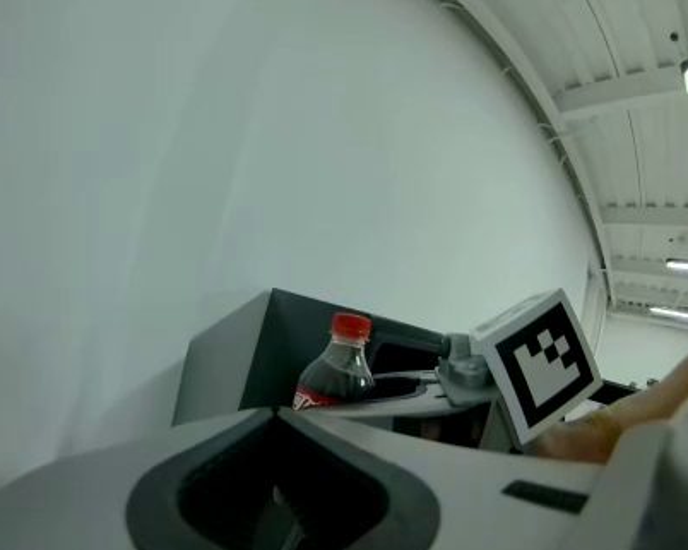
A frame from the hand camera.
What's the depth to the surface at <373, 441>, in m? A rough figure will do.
It's roughly 0.08 m from the lens.
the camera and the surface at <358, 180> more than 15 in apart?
Yes.
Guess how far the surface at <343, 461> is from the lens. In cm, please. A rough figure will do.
The surface at <343, 461> sits about 7 cm away.
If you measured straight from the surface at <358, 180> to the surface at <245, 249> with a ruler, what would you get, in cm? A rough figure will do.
~40 cm
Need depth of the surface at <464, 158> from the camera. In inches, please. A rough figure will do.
It's about 43 in away.
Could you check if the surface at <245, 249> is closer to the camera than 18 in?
No.
